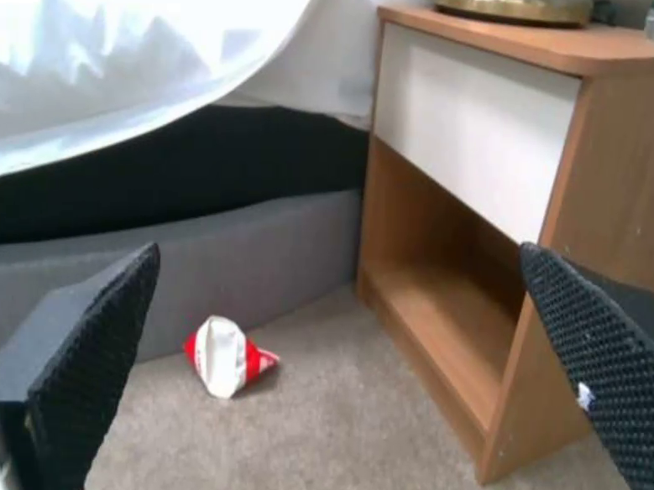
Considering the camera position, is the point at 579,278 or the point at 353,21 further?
the point at 353,21

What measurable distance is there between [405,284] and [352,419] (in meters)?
0.261

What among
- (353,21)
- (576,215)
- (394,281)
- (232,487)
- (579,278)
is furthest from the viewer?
(394,281)

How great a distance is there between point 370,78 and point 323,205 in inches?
7.64

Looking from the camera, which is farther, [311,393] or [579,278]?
[311,393]

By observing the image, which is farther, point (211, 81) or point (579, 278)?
point (211, 81)

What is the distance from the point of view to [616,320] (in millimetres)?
88

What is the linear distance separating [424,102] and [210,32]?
1.019 feet

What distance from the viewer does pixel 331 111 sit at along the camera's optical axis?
2.358ft

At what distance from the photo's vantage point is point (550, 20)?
0.564m

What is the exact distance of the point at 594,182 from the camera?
0.453 metres

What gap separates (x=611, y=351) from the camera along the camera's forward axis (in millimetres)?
90

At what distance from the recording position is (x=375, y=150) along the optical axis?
2.545 feet

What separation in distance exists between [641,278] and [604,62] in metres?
0.291

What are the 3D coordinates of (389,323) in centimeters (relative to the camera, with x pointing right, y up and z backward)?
(12.1, -11.5, -81.4)

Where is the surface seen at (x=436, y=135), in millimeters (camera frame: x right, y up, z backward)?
(153, 117, -589)

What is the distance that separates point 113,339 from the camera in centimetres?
9.3

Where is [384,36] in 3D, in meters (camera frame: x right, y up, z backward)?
(0.094, 0.257, -0.677)

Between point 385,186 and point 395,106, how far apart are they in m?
0.164

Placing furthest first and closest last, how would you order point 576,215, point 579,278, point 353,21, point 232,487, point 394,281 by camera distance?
point 394,281, point 353,21, point 232,487, point 576,215, point 579,278

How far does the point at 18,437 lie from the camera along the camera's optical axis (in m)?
0.069

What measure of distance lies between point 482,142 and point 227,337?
17.24 inches

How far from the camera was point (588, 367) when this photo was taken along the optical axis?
97mm
